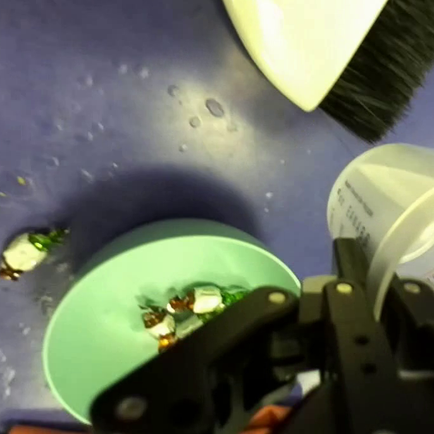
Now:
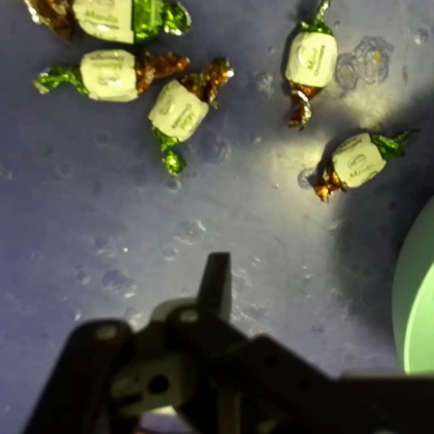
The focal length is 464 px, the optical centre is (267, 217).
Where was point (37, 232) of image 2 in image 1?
out of view
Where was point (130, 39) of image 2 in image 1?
out of view
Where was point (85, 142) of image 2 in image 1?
out of view
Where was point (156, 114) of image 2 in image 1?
out of view
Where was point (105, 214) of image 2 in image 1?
out of view
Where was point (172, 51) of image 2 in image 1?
out of view
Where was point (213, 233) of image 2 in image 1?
out of view
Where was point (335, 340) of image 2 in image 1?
hidden
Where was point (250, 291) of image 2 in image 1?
out of view
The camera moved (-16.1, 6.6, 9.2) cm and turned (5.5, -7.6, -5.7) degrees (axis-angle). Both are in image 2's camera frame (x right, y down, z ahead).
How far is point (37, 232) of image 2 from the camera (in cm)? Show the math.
In image 1: out of view, so can't triangulate
Depth ≈ 23.3 cm
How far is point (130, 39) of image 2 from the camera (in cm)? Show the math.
In image 1: out of view, so can't triangulate
Depth ≈ 19.2 cm
